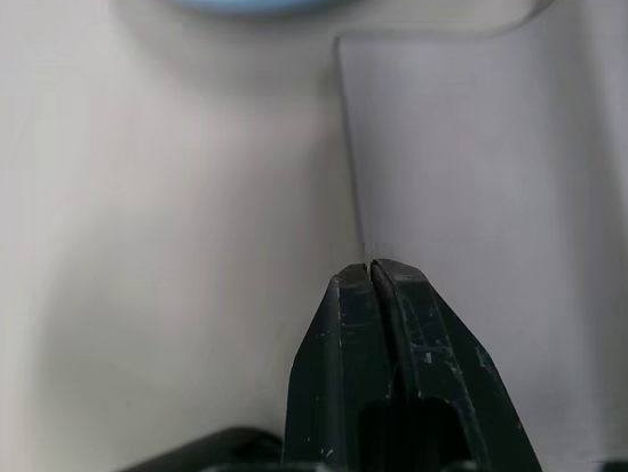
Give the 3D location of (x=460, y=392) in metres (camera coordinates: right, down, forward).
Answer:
(0.020, 0.021, 0.060)

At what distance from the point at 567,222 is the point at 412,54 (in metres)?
0.055

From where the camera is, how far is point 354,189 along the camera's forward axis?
4.37 inches

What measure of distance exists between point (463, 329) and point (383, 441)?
2.1 cm

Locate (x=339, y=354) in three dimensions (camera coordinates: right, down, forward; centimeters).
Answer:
(0.4, 1.7, 6.6)

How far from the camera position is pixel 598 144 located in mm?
96

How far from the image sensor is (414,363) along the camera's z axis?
6.3 centimetres

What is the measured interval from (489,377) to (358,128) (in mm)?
68

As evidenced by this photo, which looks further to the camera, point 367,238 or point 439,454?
point 367,238

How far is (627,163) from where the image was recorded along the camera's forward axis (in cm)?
9.3

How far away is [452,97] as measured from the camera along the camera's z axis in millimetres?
107

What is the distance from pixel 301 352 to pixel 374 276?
0.024 m

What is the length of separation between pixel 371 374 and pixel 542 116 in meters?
0.075

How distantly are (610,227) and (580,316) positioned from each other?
0.067ft

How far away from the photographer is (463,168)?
105mm

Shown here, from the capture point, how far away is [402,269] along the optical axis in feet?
0.280

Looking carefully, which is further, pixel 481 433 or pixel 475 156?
pixel 475 156

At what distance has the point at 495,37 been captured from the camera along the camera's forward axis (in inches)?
4.23

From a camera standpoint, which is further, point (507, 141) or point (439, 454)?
point (507, 141)

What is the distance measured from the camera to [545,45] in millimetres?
102

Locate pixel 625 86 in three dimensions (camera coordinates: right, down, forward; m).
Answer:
(0.068, -0.033, 0.094)
